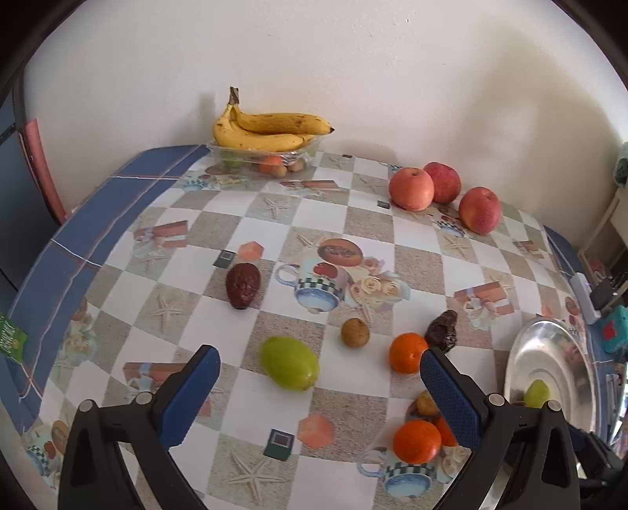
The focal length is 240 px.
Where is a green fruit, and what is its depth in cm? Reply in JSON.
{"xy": [289, 363], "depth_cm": 16.9}
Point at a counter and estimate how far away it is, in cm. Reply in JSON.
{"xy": [271, 392], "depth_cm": 18.4}
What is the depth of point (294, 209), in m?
0.32
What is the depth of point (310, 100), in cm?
38.2
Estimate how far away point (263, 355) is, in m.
0.18
